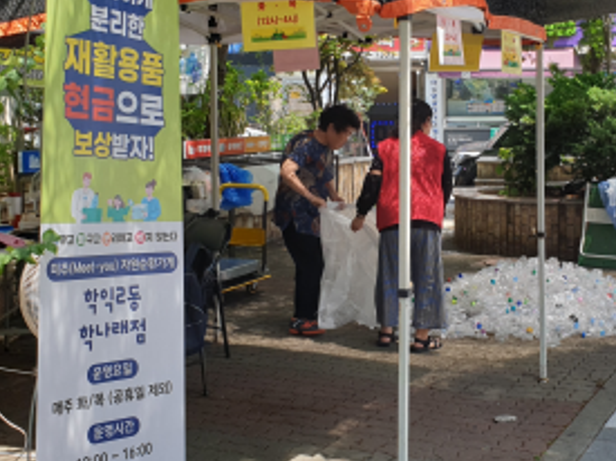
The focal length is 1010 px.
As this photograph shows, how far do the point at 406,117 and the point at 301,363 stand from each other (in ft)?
9.36

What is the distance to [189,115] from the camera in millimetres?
10997

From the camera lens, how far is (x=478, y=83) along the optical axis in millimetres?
25831

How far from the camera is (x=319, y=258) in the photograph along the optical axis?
7522 mm

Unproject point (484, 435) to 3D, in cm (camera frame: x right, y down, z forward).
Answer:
(93, 108, 524)

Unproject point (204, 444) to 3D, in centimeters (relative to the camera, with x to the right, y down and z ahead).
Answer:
(-51, 108, 524)

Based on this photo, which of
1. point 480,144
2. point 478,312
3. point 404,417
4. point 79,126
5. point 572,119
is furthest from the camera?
point 480,144

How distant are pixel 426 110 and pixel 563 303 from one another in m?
2.17

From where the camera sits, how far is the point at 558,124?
10.7 m

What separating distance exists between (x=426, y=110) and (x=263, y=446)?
102 inches

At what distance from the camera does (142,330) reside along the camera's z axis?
3.91 m

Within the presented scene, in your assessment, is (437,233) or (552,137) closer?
(437,233)

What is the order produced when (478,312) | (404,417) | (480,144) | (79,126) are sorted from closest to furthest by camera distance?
(79,126), (404,417), (478,312), (480,144)

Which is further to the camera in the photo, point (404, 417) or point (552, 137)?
point (552, 137)

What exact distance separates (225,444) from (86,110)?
7.31 feet

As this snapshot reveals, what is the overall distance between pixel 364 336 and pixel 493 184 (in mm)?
7310

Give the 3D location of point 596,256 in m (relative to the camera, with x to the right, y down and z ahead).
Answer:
(2.88, 0.26, 9.84)

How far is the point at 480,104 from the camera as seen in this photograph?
25626mm

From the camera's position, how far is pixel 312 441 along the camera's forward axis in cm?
521

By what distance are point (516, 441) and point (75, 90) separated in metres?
2.87

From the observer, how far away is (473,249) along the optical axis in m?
11.1

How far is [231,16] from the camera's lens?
775cm

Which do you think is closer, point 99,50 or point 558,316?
point 99,50
